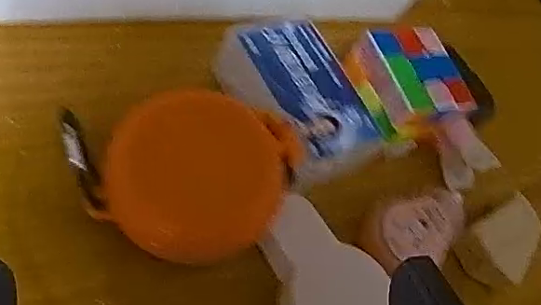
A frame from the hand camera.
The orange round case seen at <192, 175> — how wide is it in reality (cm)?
~7.5 centimeters
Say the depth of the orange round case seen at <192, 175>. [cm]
~23.1 centimeters
